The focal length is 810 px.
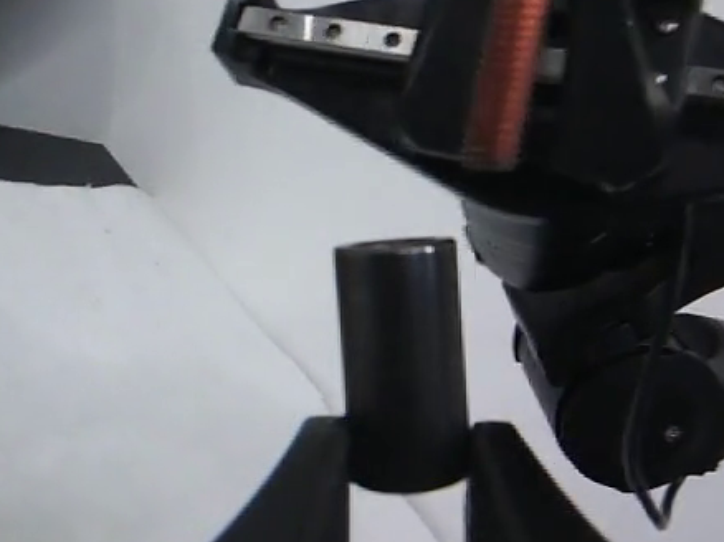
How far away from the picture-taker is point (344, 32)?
7.69 inches

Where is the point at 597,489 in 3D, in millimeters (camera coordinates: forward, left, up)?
(688, -198, -184)

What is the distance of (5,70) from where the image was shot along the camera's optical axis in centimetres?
84.8

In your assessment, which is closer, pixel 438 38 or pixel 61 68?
pixel 438 38

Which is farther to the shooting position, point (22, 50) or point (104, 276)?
point (22, 50)

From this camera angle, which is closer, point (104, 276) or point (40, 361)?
point (40, 361)

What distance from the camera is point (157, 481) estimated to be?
541 millimetres

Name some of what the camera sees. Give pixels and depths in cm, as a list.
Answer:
- held sleeve [399, 356]: 11.0 cm

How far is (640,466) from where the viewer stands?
260mm

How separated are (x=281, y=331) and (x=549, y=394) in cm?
53.4

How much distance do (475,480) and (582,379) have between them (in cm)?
16.6

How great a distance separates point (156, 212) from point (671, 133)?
715mm

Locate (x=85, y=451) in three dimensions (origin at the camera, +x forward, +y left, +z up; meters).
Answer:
(0.510, 0.167, -0.109)

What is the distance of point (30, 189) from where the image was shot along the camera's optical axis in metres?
0.70

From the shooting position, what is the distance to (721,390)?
0.25 metres

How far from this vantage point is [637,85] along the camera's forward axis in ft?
0.52

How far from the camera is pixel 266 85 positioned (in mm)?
205

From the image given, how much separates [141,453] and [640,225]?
0.42 metres
